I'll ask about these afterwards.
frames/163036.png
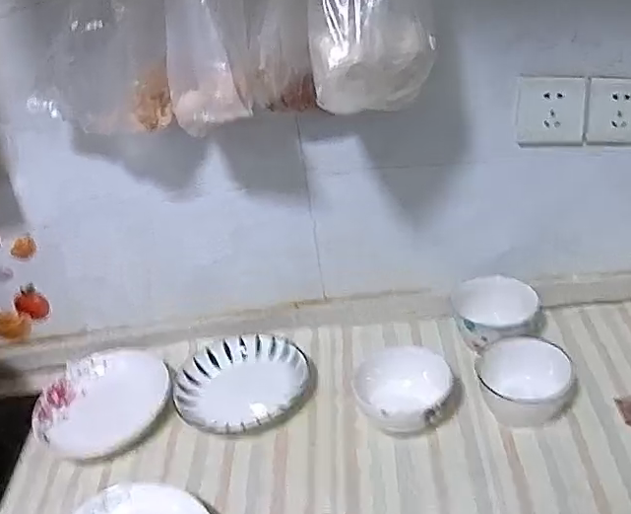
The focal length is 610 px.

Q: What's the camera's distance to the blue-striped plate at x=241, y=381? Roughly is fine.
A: 76 centimeters.
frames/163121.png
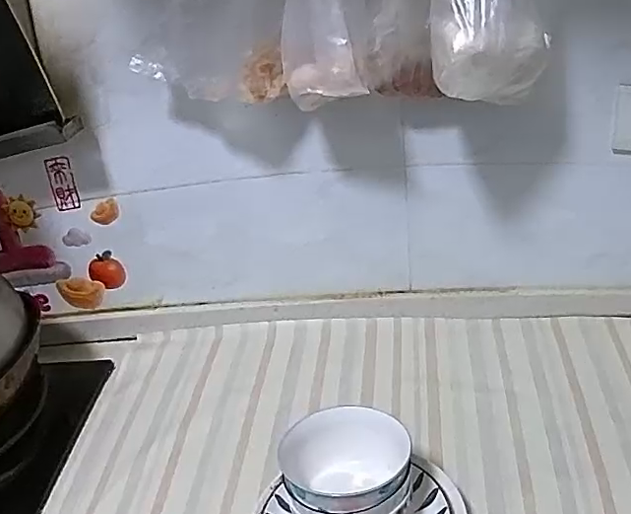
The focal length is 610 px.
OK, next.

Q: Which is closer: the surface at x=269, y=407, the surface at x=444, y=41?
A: The surface at x=444, y=41.
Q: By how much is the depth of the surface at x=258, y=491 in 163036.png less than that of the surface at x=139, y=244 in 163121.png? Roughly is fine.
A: 21 centimeters.
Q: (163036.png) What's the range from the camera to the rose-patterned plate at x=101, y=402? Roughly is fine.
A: 77 centimeters.
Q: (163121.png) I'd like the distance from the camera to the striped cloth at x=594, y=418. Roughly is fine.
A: 61 centimeters.
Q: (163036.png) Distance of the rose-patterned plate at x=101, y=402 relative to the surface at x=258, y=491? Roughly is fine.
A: 29 centimeters.
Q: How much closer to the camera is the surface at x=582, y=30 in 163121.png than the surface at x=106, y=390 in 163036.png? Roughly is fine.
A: 18 centimeters.
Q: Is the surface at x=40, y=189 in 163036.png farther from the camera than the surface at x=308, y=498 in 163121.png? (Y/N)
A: Y.
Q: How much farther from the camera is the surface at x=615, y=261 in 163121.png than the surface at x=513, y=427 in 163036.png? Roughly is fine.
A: 12 centimeters.
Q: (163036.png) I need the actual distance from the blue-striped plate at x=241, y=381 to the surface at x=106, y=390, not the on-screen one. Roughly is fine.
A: 20 centimeters.
